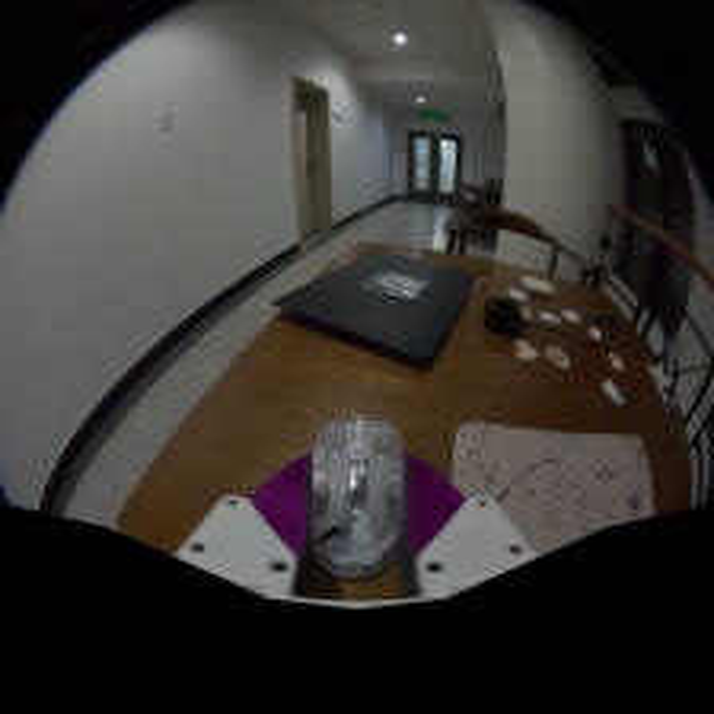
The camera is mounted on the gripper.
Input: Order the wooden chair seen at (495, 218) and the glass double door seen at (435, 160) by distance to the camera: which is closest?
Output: wooden chair
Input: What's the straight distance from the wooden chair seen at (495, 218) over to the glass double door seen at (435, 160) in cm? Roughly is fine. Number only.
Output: 571
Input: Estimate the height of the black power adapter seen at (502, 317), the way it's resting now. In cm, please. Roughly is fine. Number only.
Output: 3
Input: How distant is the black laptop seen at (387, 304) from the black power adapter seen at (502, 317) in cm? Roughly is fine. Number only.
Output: 16
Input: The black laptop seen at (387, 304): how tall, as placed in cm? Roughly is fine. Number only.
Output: 2
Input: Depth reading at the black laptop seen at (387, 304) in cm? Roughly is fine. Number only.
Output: 38
